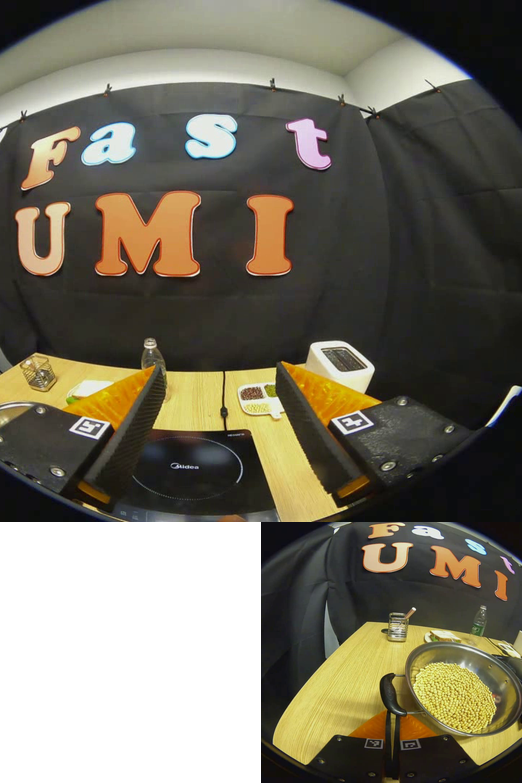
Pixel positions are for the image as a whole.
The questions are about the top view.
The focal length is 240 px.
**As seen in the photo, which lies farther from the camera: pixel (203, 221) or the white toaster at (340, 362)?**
pixel (203, 221)

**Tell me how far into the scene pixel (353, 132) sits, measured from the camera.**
approx. 887 mm

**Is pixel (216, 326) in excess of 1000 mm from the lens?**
no

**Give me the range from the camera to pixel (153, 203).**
approx. 637 mm

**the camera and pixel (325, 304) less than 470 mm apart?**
no

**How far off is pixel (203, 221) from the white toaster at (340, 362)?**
approx. 584 mm

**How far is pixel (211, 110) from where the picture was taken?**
approx. 696 mm

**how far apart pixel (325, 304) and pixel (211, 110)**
approx. 925 mm

